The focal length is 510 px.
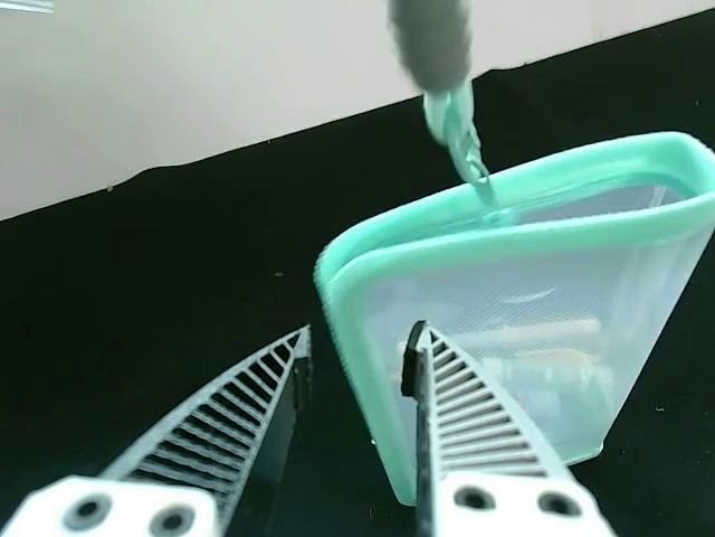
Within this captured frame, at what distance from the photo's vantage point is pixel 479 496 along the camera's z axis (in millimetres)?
78

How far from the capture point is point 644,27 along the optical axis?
2.004 ft

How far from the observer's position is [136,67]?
53.3cm

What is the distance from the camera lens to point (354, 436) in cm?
33.0

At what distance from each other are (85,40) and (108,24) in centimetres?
3.0

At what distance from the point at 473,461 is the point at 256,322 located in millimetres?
341

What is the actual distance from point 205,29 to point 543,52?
0.39 metres

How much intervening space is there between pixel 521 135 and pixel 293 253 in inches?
10.16

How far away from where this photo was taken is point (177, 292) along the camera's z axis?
43.6 centimetres

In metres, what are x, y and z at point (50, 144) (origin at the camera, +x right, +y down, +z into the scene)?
(-0.317, -0.127, 0.549)

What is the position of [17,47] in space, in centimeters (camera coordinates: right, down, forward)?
(-32.7, -21.4, 50.5)

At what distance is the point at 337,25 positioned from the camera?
1.767ft

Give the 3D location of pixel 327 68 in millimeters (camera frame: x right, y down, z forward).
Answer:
(-20, -213, 559)

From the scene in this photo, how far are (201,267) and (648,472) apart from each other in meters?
0.36

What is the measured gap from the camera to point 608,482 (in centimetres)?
30.7

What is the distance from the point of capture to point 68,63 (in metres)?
0.52

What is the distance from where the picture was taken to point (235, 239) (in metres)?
0.47

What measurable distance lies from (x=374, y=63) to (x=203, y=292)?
0.32 metres
